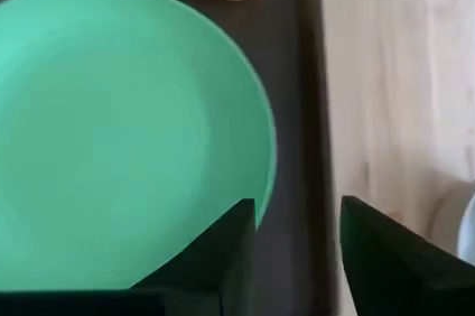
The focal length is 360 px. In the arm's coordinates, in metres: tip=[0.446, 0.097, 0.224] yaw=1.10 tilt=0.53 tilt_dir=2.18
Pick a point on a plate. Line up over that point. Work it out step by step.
Plate: pixel (89, 130)
Where the gripper would land: (211, 195)
Offset right in the picture ≈ -0.098 m
Offset up in the picture ≈ 0.051 m
Picture right, in the arm's axes = (cos(yaw), sin(yaw)) = (cos(1.10), sin(1.10)) = (0.454, 0.891)
Picture up, in the arm's axes = (-sin(yaw), cos(yaw)) = (-0.891, 0.454)
Move = offset right × picture right + offset up × picture up = -0.098 × (0.454, 0.891) + 0.051 × (-0.891, 0.454) = (-0.090, -0.064) m
Goal = tip + move = (0.446, 0.097) + (-0.090, -0.064) = (0.356, 0.033) m
Length of the move = √((-0.090)² + (-0.064)²) = 0.110 m
Lined up before moving (within 0.02 m)? 0.110 ≥ 0.02, so no
